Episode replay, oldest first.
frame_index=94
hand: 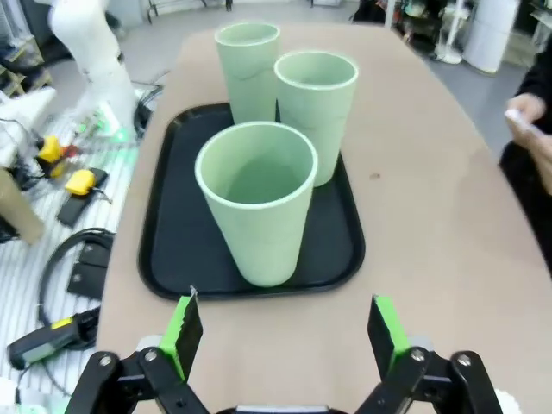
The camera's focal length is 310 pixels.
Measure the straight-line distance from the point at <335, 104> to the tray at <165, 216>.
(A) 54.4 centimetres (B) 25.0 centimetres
B
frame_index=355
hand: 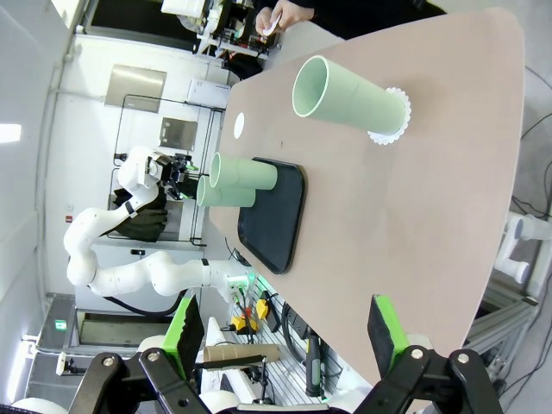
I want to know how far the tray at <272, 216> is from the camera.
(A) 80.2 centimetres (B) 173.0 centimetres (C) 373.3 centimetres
A
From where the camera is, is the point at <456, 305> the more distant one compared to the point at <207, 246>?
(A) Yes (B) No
B
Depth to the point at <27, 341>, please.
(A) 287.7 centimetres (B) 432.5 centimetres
A
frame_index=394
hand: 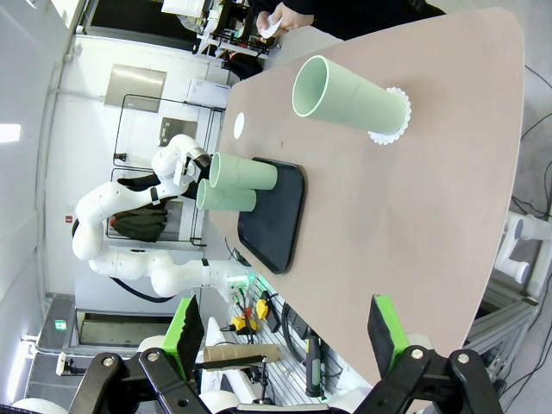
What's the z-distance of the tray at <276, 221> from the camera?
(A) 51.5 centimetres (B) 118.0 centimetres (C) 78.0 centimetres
C
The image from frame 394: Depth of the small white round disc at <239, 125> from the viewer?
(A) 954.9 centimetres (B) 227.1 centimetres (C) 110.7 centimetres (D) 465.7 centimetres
C
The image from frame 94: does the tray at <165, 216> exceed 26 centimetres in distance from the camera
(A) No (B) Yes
B
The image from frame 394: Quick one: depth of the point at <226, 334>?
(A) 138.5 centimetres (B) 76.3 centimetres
A
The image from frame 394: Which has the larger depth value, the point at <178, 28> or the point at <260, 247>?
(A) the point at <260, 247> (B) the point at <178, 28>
B
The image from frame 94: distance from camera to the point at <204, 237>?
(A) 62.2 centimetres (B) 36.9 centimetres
B
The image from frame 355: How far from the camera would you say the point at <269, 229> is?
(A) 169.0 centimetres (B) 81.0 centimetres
B
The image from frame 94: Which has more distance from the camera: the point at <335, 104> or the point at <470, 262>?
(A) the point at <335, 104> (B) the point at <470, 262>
B
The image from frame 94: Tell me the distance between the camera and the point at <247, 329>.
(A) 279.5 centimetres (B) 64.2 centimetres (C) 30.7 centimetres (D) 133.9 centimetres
C
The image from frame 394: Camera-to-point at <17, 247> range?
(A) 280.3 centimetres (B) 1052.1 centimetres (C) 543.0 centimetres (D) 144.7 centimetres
A
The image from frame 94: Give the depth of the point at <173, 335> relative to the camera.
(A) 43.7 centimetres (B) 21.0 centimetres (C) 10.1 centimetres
C
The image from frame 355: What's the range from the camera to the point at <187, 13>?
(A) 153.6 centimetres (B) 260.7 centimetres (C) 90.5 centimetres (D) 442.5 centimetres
B
